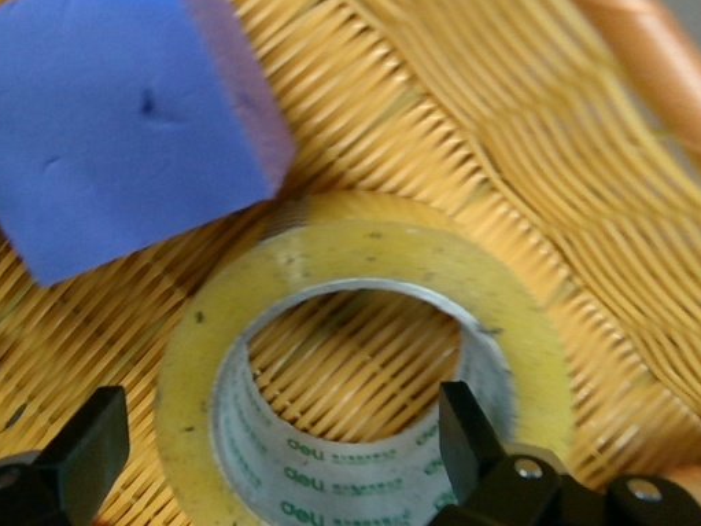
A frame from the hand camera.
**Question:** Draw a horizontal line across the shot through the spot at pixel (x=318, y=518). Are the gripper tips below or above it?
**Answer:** In the shot, the gripper tips are above the spot at pixel (x=318, y=518).

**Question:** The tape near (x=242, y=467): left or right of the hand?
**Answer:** left

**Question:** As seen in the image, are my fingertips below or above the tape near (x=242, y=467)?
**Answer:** In the image, the fingertips are above the tape near (x=242, y=467).

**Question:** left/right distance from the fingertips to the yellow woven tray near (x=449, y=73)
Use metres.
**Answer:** From here, 0.047 m to the right.

